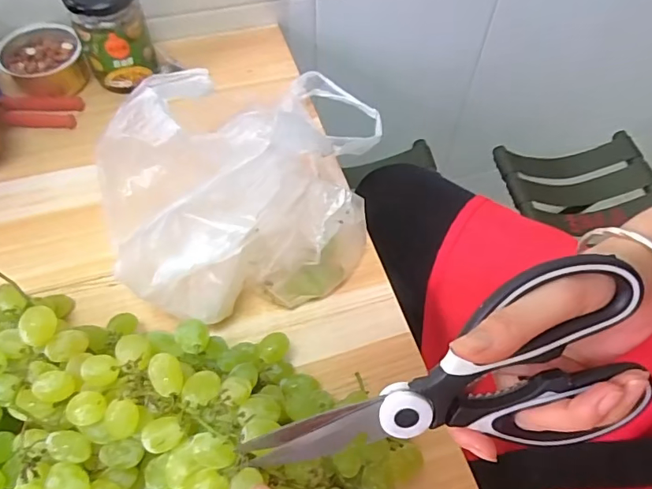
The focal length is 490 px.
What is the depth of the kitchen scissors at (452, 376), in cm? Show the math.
Edges: (242, 444), (650, 402)
Real span across the view ≈ 19.0 cm
Apparent span = √((650 − 242)² + (444 − 402)²) = 410 px
Depth = focal length × real span ÷ apparent span = 490 × 19.0 ÷ 410 = 22.7 cm
